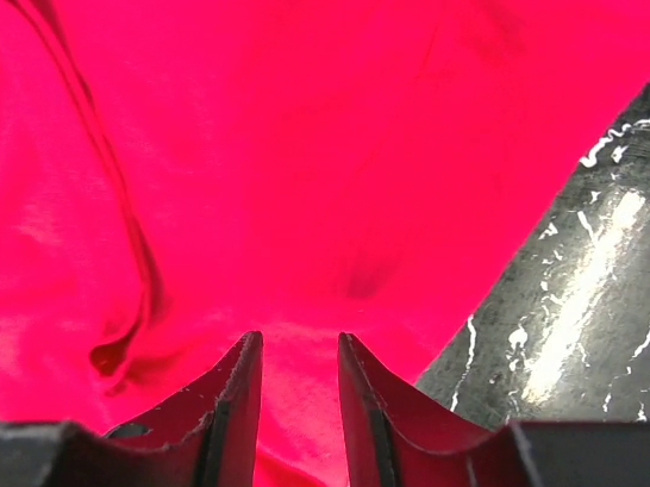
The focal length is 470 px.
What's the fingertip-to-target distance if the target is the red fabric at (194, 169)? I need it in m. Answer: about 0.069 m
